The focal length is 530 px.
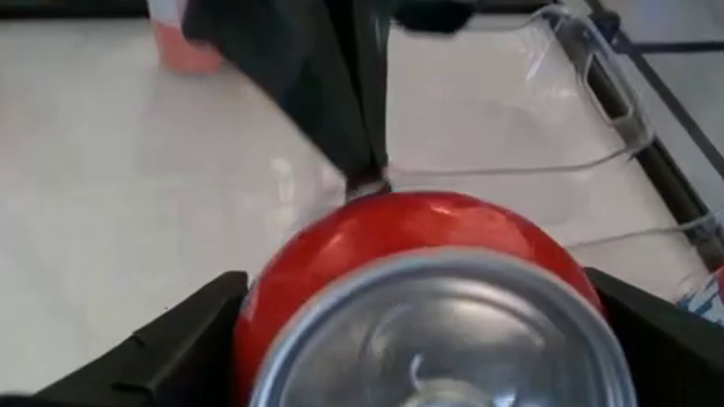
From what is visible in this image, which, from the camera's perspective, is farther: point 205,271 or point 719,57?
point 719,57

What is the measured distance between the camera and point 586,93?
58.2cm

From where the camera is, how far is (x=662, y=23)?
2335mm

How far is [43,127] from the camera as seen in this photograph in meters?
0.452

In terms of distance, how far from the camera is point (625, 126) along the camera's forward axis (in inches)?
21.53

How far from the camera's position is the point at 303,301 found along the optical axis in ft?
0.267

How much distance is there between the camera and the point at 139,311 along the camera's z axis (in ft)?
1.210

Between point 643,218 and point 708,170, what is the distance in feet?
5.318

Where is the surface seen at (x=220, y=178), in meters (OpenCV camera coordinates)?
(-0.118, -0.021, 0.446)

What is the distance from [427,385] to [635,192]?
0.504m

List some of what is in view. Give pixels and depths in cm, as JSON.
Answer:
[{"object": "red can", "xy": [428, 357], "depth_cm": 7.3}, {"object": "table", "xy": [69, 163], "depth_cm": 43.4}]

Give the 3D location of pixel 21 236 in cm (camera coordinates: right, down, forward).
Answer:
(-24.9, 2.4, 39.1)

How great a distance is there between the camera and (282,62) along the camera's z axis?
0.173 metres

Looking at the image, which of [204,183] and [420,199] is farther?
[204,183]

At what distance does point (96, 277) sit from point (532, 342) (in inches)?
14.72

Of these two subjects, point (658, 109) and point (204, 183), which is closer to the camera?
point (204, 183)

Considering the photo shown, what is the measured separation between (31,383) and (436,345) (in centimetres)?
35.1

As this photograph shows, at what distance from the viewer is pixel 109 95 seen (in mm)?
485
